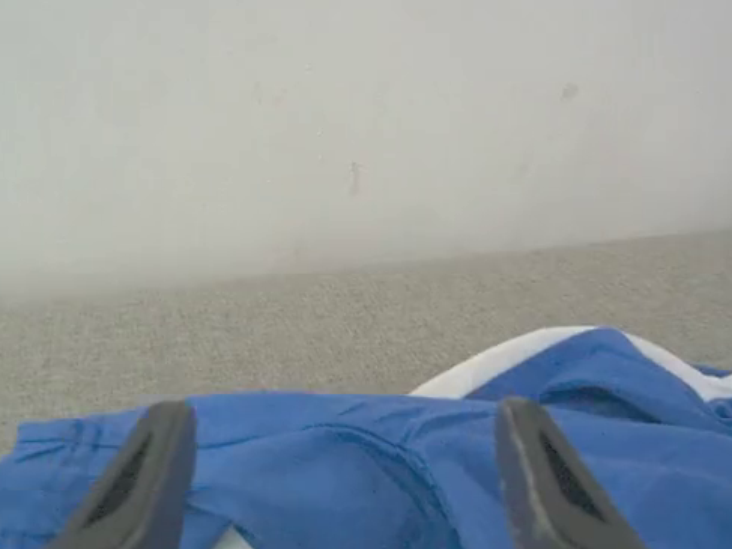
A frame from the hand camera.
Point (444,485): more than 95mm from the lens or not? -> Yes.
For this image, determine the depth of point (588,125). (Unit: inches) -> About 18.1in.
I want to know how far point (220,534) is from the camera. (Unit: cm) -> About 19.6cm.
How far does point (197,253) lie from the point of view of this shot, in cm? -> About 43.8cm.
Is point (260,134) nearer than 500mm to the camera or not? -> Yes.
